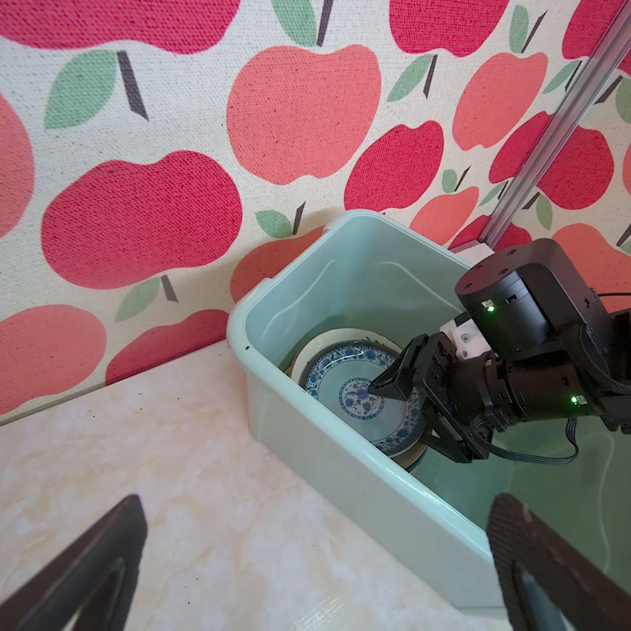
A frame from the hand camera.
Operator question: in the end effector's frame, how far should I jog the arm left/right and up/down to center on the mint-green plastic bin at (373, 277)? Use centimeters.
7.8 centimeters to the right, then 8.6 centimeters down
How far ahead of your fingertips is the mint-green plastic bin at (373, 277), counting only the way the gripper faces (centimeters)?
about 37.1 centimeters
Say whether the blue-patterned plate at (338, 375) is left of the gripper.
no
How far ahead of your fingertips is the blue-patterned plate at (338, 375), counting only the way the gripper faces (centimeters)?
about 29.8 centimeters
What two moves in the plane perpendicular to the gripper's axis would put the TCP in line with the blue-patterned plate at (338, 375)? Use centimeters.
3.0 centimeters to the right, then 18.0 centimeters down
